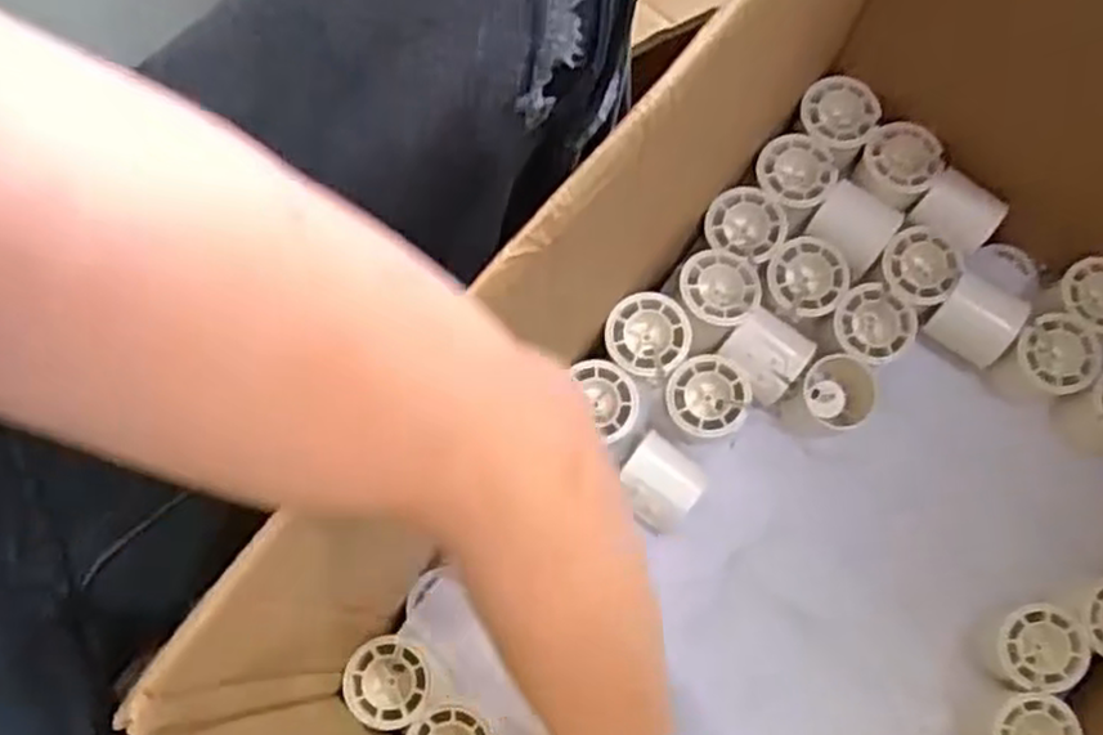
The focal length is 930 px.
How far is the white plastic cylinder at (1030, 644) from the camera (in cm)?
61.4
